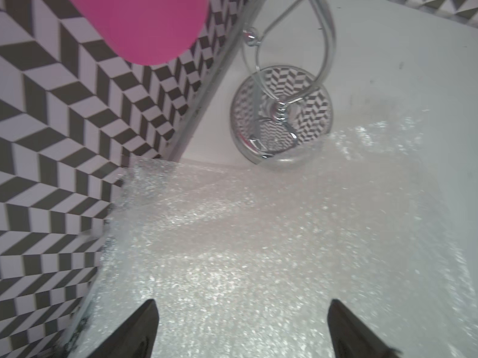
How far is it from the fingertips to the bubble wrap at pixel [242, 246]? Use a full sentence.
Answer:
The gap between the jaw tips and the bubble wrap at pixel [242, 246] is about 17.7 cm.
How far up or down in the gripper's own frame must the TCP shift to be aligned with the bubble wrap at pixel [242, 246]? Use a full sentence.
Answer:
For the arm to point straight at the bubble wrap at pixel [242, 246], its up/down shift in gripper coordinates is 10.2 cm down.
